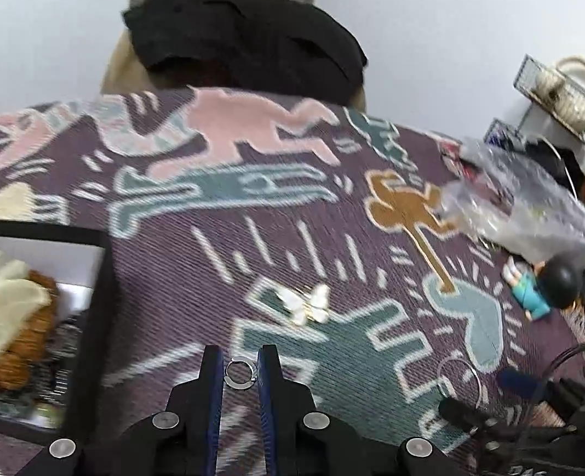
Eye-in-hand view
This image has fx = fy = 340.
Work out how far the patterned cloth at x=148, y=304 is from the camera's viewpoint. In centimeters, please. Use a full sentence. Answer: In this image, the depth of the patterned cloth at x=148, y=304 is roughly 20.4 centimeters.
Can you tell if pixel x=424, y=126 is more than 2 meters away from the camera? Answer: No
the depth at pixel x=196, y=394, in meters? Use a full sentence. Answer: Looking through the camera, pixel x=196, y=394 is about 0.081 meters away.
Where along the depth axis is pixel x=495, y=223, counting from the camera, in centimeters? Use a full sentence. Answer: Seen from the camera, pixel x=495, y=223 lies at a depth of 35.2 centimeters.
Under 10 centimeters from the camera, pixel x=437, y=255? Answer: No
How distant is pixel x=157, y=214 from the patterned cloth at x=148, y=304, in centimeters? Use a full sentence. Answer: Going straight from the patterned cloth at x=148, y=304 to pixel x=157, y=214 covers 8.8 centimeters.
